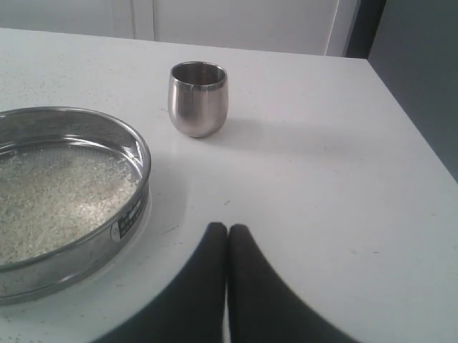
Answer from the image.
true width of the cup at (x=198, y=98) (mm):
70
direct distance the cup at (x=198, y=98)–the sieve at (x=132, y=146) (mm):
91
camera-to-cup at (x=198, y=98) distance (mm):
399
